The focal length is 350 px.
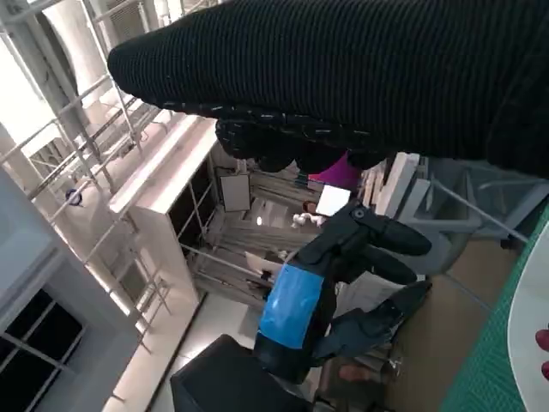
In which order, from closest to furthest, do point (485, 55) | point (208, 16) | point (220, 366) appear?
point (485, 55) → point (208, 16) → point (220, 366)

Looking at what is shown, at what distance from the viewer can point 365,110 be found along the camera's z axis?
2.74 inches

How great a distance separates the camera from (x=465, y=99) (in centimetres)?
6.1

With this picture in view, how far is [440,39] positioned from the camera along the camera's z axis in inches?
2.38

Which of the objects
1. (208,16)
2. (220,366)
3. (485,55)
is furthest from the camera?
(220,366)

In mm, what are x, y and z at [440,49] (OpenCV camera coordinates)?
(29, -27, 60)

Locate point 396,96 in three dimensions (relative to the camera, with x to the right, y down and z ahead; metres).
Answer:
(0.024, -0.021, 0.066)

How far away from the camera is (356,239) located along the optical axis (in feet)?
0.730

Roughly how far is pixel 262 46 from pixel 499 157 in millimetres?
51

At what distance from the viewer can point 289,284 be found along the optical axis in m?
0.205

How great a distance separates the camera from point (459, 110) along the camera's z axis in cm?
6.2

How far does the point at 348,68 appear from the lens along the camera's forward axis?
6.8 centimetres

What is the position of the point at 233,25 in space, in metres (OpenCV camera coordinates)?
(-0.009, -0.039, 0.075)

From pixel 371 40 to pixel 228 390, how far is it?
18.0 cm

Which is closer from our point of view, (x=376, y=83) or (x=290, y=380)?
(x=376, y=83)

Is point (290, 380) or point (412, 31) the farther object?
point (290, 380)

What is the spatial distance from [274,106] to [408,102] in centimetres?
2.8

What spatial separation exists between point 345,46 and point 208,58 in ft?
0.101

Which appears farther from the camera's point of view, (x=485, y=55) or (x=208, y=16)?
(x=208, y=16)

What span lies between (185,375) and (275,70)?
0.564ft

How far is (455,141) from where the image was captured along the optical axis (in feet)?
0.215

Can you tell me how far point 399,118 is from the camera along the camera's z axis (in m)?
0.068
